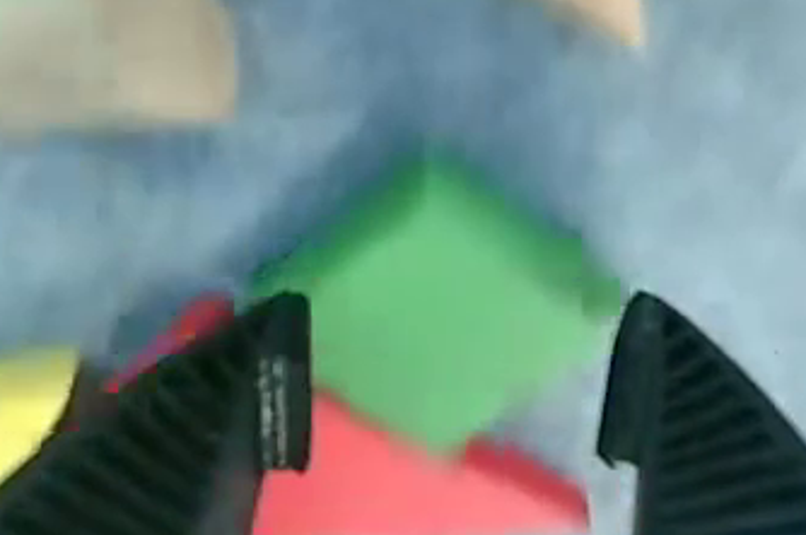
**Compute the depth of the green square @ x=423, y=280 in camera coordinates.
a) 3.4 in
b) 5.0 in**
b

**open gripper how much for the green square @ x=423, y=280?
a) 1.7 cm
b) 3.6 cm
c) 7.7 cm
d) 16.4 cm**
b

